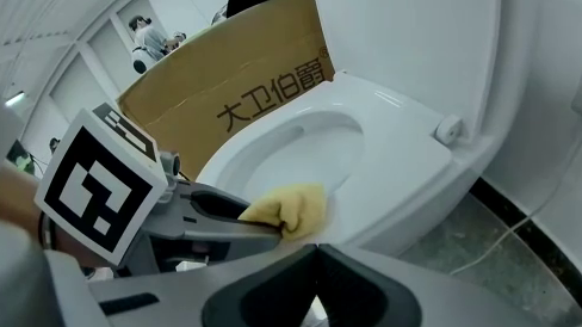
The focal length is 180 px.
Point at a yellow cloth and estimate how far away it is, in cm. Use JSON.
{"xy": [295, 210], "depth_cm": 16.6}
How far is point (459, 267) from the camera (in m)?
0.400
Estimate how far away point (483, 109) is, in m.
0.149
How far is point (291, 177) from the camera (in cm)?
45.7
